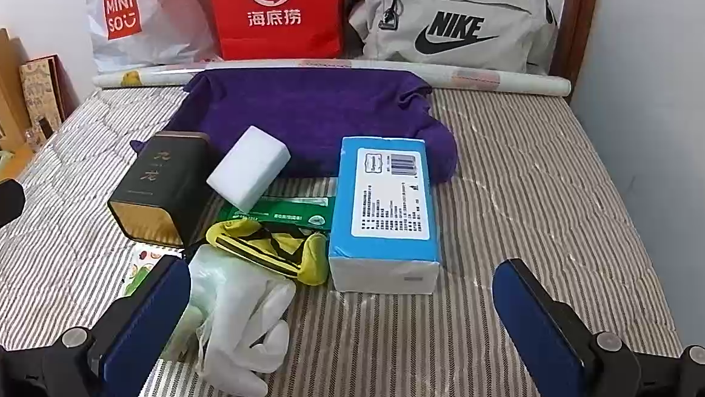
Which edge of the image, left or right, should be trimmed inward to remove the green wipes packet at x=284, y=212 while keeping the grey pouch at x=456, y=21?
left
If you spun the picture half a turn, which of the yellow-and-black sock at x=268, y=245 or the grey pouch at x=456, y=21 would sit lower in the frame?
the grey pouch
